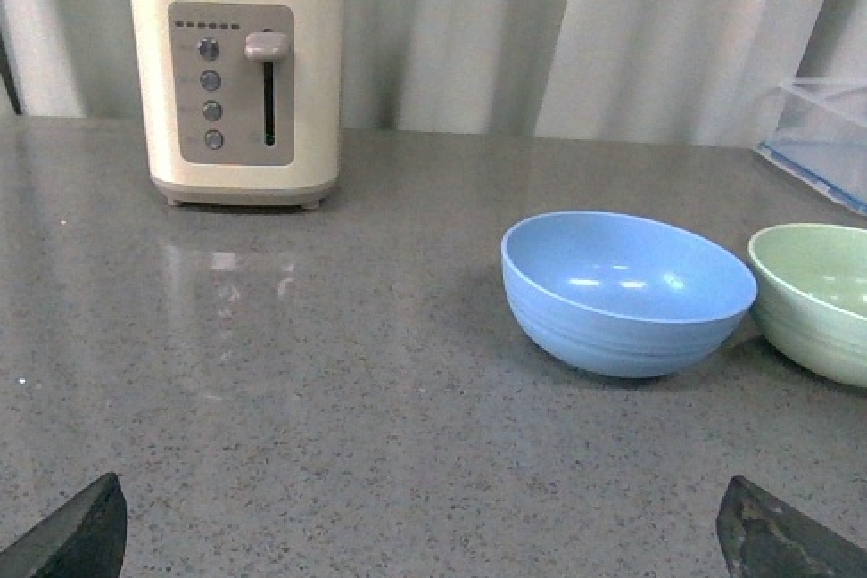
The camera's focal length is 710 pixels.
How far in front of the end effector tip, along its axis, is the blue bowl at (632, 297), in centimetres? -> 31.4
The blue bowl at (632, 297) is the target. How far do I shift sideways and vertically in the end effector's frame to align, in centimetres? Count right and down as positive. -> 16.5, 11.9
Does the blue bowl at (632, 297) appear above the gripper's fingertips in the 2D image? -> yes
